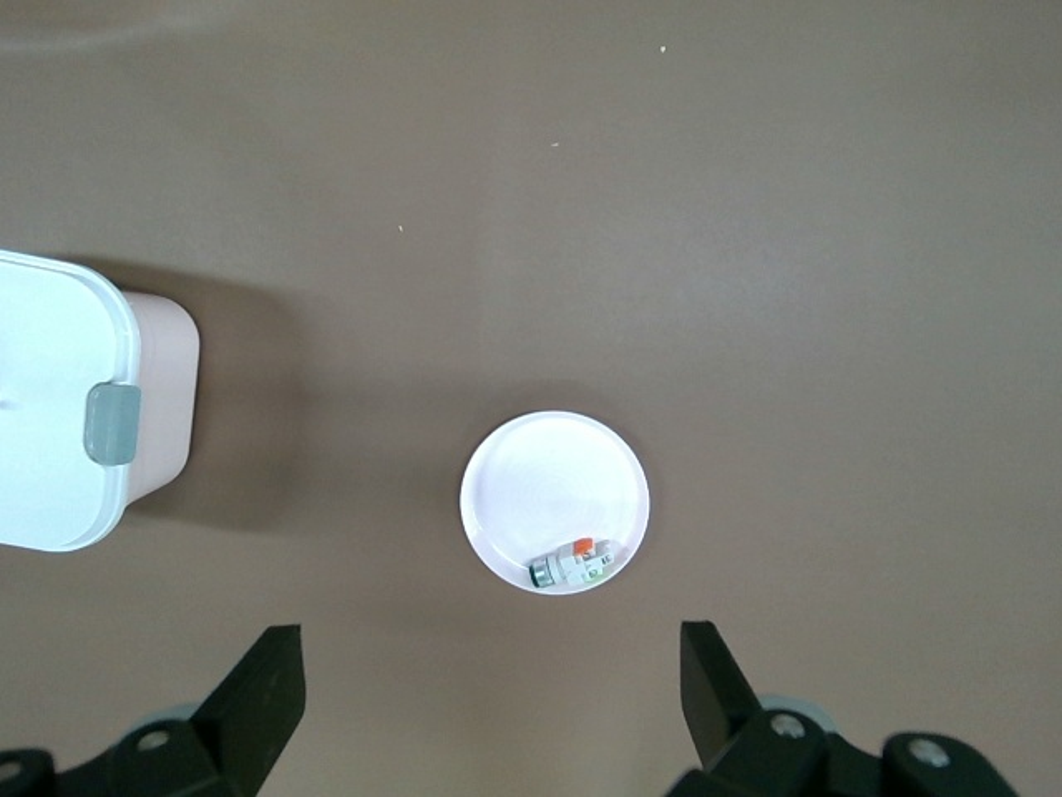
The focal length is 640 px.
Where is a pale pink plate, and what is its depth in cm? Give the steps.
Position in the image: (546, 474)
Endpoints: (460, 503), (649, 503)
Span in pixels = 649 - 460 = 189 px
Actual span: about 18.7 cm
Depth = focal length * actual span / span in pixels = 640 * 18.7 / 189 = 63.3 cm
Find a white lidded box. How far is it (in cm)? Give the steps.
Position in the image: (42, 415)
Endpoints: (99, 274), (99, 540)
Span in pixels = 540 - 274 = 266 px
Actual span: about 21.6 cm
Depth = focal length * actual span / span in pixels = 640 * 21.6 / 266 = 52.0 cm
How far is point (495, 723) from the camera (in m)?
0.679
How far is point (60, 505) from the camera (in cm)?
51.5
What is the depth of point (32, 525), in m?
0.520
